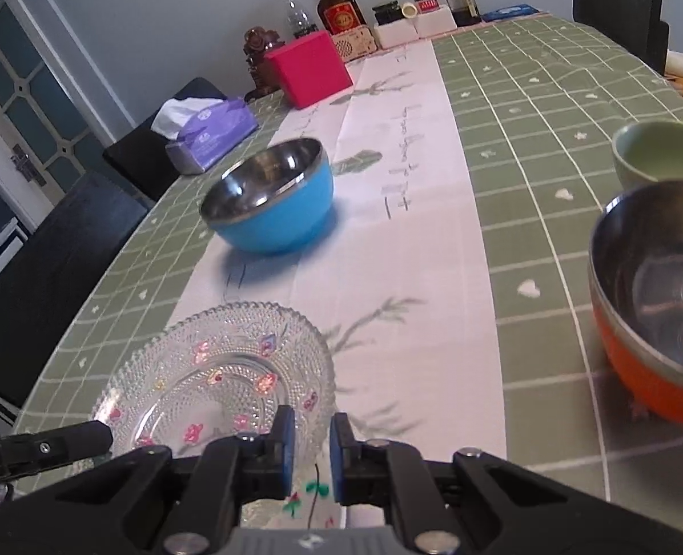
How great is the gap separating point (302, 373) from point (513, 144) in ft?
1.10

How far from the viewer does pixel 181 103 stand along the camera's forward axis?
709 millimetres

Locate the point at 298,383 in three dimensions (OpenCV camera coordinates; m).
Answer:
(-0.017, 0.043, 0.169)

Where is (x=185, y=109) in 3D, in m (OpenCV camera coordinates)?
(-0.280, -0.315, 0.709)

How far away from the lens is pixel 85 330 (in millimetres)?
465

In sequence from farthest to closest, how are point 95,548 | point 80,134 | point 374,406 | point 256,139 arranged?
point 80,134, point 256,139, point 374,406, point 95,548

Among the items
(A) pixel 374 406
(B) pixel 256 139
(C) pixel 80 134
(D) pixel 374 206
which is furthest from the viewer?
(C) pixel 80 134

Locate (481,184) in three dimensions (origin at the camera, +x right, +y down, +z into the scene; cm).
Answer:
(12.3, -8.4, 35.9)

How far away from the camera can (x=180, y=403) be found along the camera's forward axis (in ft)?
0.62

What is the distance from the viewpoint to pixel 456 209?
1.132ft

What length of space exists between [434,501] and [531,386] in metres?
0.16

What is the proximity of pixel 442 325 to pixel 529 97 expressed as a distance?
0.36 m

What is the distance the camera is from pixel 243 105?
74.2 centimetres

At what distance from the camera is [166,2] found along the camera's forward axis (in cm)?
95.9

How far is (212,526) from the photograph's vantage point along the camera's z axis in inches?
2.20

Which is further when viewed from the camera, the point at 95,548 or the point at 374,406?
the point at 374,406

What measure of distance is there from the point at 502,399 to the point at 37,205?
2.17 meters

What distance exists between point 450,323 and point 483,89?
16.02 inches

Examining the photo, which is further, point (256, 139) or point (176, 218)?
point (256, 139)

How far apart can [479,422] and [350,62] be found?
36.74 inches

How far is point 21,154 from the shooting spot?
5.046 ft

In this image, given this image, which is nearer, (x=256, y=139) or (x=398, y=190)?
(x=398, y=190)

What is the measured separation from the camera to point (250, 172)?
41.9 centimetres
